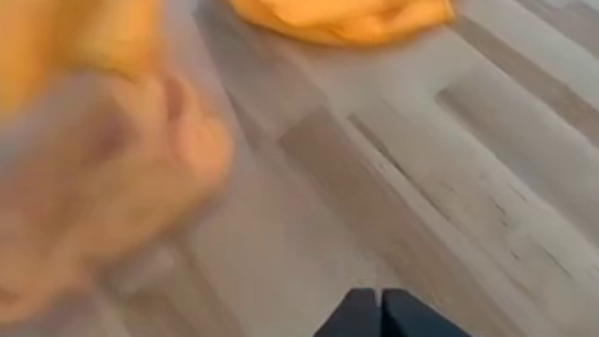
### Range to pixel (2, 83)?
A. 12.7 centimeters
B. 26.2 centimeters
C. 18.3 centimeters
B.

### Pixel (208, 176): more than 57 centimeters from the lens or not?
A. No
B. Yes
A.

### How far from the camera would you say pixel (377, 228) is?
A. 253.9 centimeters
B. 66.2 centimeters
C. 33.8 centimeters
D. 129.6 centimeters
C.

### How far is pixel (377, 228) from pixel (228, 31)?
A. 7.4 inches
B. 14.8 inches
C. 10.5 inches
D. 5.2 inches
A.

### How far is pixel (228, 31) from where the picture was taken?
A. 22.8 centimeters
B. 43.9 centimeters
B.

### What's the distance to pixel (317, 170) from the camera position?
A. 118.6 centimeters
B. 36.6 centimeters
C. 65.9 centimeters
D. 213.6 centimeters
B.

